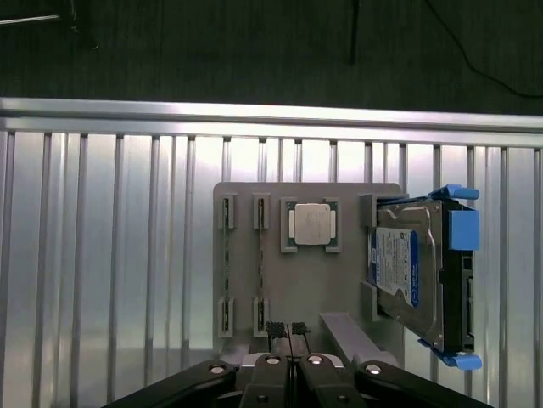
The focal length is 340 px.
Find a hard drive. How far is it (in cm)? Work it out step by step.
Location: (422, 238)
Edge pixels: (419, 336), (425, 199)
Size in the image = √((425 - 419)² + (336 - 199)²) = 137 px
Physical size ≈ 10.1 cm
Distance from the camera = focal length × physical size / size in the image = 340 × 10.1 / 137 = 25.1 cm
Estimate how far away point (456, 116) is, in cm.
38.2
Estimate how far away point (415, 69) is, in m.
1.249
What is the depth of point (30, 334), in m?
0.360
